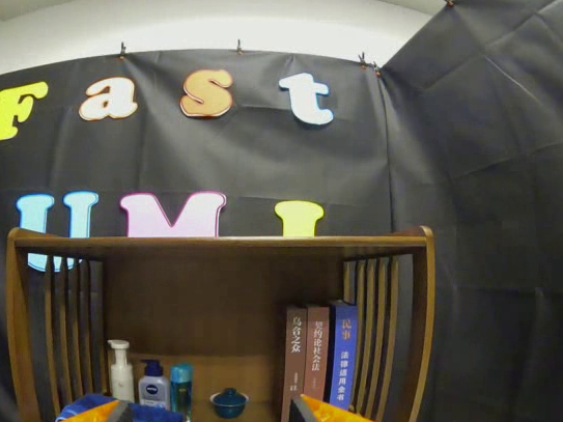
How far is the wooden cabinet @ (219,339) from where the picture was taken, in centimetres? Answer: 67.9
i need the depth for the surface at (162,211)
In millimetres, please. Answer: 1041
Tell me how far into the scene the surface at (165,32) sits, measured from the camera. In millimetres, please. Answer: 1383
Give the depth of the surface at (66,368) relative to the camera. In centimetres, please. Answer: 43.1
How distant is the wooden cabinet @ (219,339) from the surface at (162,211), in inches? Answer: 21.5
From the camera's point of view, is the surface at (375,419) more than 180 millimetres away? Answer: Yes
